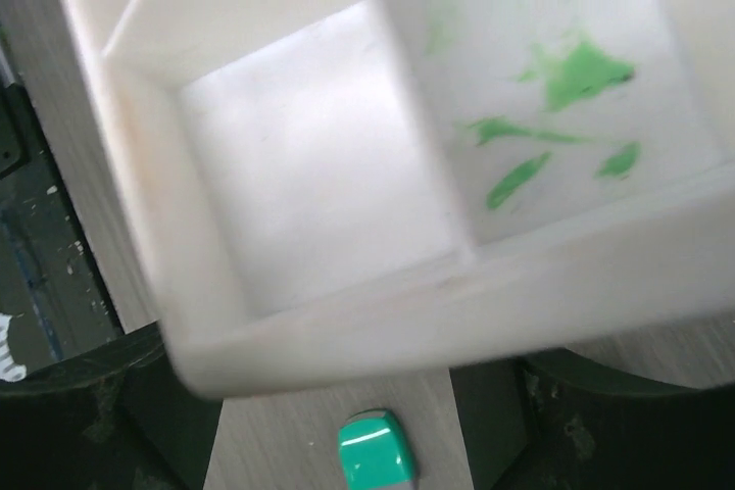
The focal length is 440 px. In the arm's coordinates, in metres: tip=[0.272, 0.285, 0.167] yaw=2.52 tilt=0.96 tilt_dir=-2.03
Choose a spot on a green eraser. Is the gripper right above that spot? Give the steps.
Green eraser: pixel (375, 453)
Where the gripper would land: (393, 284)
Offset right in the image ≈ -0.010 m
Offset up in the image ≈ -0.107 m
Image right, in the arm's axes = (cos(yaw), sin(yaw)) = (cos(2.52), sin(2.52)) = (-0.813, 0.582)
Image up, in the arm's axes = (-sin(yaw), cos(yaw)) = (-0.582, -0.813)
Move = offset right * image right + offset up * image up = -0.010 * (-0.813, 0.582) + (-0.107) * (-0.582, -0.813) = (0.070, 0.081) m
Target = tip + move = (0.272, 0.285) + (0.070, 0.081) = (0.342, 0.366) m
Length of the move = sqrt(0.070^2 + 0.081^2) = 0.107 m
Lined up (within 0.02 m)? 0.107 >= 0.02, so no
